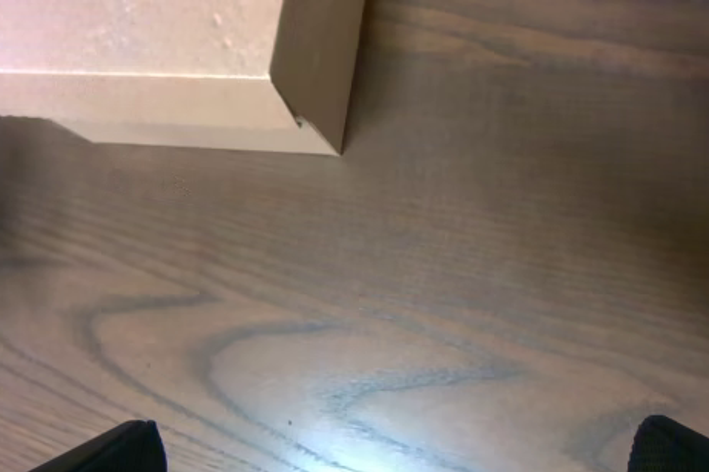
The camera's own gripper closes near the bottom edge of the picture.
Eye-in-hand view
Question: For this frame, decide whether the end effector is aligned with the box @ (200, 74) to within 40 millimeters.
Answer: no

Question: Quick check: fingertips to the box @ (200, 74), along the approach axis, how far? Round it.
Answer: about 17 centimeters

